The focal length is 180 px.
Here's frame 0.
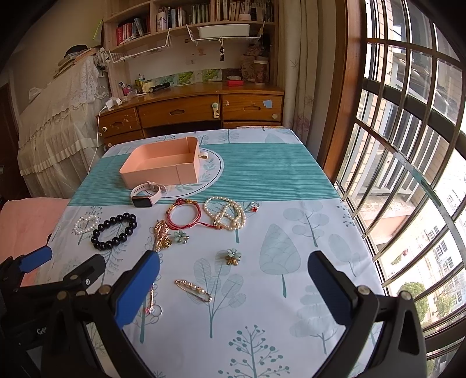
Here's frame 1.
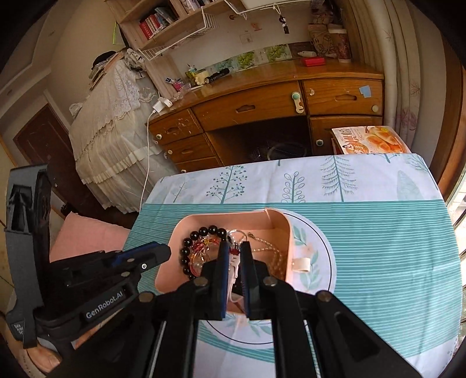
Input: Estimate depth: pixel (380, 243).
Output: 17.1 cm
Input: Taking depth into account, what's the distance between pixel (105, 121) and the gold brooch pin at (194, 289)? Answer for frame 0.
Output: 118.9 cm
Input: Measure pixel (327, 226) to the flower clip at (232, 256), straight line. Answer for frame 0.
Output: 16.8 cm
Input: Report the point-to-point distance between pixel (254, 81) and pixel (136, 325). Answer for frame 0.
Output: 133.3 cm
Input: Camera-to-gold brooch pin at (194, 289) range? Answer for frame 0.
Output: 20.6 cm
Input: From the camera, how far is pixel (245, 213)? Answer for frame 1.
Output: 23.7 cm
